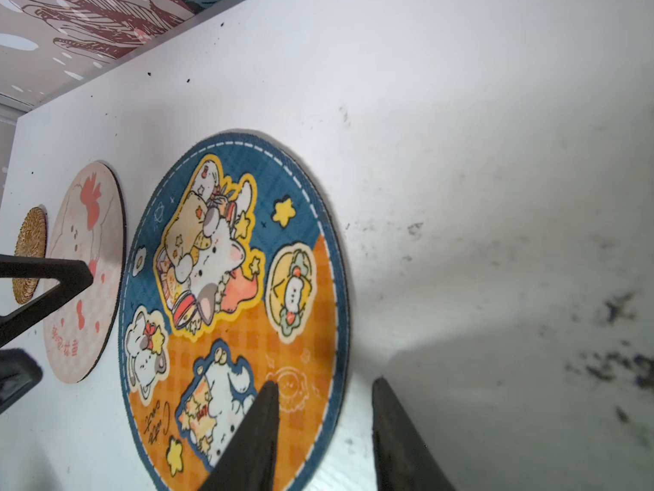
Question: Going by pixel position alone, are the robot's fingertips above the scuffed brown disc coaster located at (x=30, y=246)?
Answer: no

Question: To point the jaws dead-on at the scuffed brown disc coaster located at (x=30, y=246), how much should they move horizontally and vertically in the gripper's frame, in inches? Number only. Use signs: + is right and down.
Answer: (-13.8, 3.2)

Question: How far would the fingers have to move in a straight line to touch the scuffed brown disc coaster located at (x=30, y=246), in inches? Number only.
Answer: 16.8

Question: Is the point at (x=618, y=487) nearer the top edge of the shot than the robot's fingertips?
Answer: no

